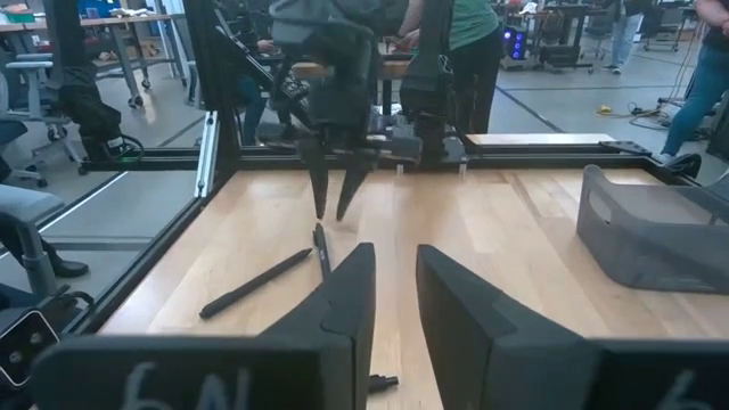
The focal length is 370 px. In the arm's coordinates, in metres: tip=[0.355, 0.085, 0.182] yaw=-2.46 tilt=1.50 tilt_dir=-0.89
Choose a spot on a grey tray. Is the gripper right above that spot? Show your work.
Grey tray: at (652, 227)
Spot straight below the gripper: below the picture
Offset right in the picture ~ 0.251 m
Offset up in the picture ~ 0.206 m
Picture right, in the arm's axes = (cos(yaw), sin(yaw)) = (cos(-2.46), sin(-2.46)) = (-0.777, -0.630)
Picture up, in the arm's axes = (-sin(yaw), cos(yaw)) = (0.630, -0.777)
Move = offset right * picture right + offset up * picture up = 0.251 * (-0.777, -0.630) + 0.206 * (0.630, -0.777) = (-0.065, -0.318) m
Goal = tip + move = (0.355, 0.085) + (-0.065, -0.318) = (0.290, -0.233) m
Distance to move = sqrt((-0.065)**2 + (-0.318)**2) = 0.325 m
Lined up (within 0.02 m)? 0.325 >= 0.02, so no
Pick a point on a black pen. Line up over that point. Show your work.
Black pen: at (221, 303)
Spot straight below the gripper: below the picture
Offset right in the picture ~ -0.159 m
Offset up in the picture ~ 0.197 m
Picture right, in the arm's axes = (cos(yaw), sin(yaw)) = (cos(-2.46), sin(-2.46)) = (-0.777, -0.630)
Picture up, in the arm's axes = (-sin(yaw), cos(yaw)) = (0.630, -0.777)
Move = offset right * picture right + offset up * picture up = -0.159 * (-0.777, -0.630) + 0.197 * (0.630, -0.777) = (0.248, -0.053) m
Goal = tip + move = (0.355, 0.085) + (0.248, -0.053) = (0.603, 0.032) m
Distance to move = sqrt(0.248**2 + (-0.053)**2) = 0.254 m
Lined up before the move (within 0.02 m)? 0.254 >= 0.02, so no
